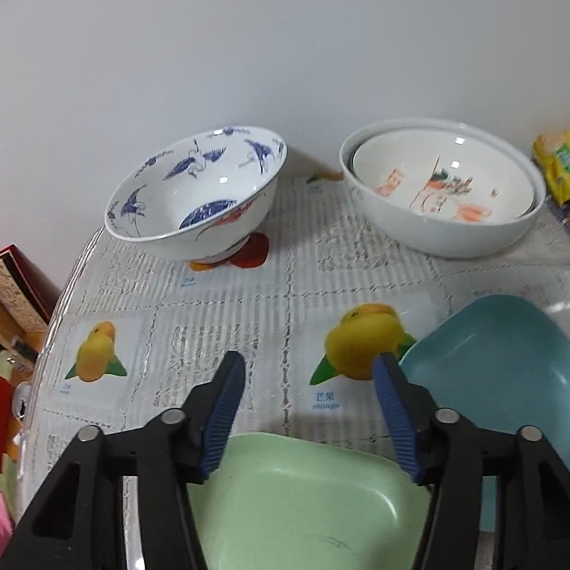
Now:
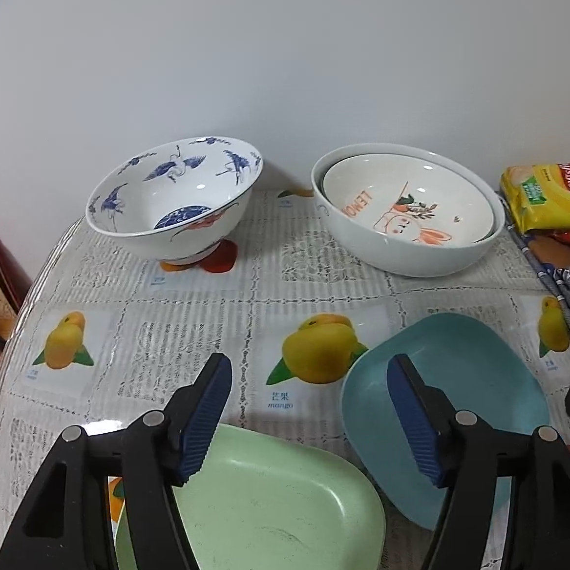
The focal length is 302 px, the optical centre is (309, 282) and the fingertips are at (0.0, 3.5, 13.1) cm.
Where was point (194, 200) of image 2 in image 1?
[218, 194]
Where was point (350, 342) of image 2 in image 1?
[396, 332]
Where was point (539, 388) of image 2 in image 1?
out of view
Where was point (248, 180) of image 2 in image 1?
[273, 169]
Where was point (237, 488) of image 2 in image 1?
[280, 496]
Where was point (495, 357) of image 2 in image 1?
[544, 339]
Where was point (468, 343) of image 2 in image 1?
[517, 326]
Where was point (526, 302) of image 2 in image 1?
out of view
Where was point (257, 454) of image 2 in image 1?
[299, 460]
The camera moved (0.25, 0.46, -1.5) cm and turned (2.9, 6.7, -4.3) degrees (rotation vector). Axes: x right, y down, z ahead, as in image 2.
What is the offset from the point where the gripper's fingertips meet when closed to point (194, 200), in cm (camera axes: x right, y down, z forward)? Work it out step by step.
Match in image 1: (218, 194)
Lens distortion: small
Without the rotation = (218, 194) rotated by (-2.9, -6.7, 4.3) degrees = (186, 199)
Parallax in x = 186 - 194 = -8 px, too small to triangulate
Estimated depth ~ 32.3 cm
Right of the camera ~ -13.4 cm
Down from the camera ~ -9.6 cm
Offset = (right, down, depth) - fingertips = (-13.4, -9.6, 32.3) - (0.0, 3.5, 13.1) = (-13.4, -13.1, 19.2) cm
Would closing now pinch that exact spot? no
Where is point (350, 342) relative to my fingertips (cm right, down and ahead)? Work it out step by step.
Match in image 1: (396, 332)
Lens distortion: small
Without the rotation = (396, 332) rotated by (-2.9, -6.7, 4.3) degrees = (355, 351)
Parallax in y = 351 - 342 = 9 px, too small to triangulate
Estimated depth ~ 21.9 cm
Right of the camera = (x - centre x) * depth / focal length = (350 - 309) * 21.9 / 302 = 3.0 cm
Down from the camera = (y - centre y) * depth / focal length = (342 - 282) * 21.9 / 302 = 4.4 cm
Offset = (right, down, depth) - fingertips = (3.0, 4.4, 21.9) - (0.0, 3.5, 13.1) = (3.0, 0.9, 8.8) cm
Would closing now pinch that exact spot? no
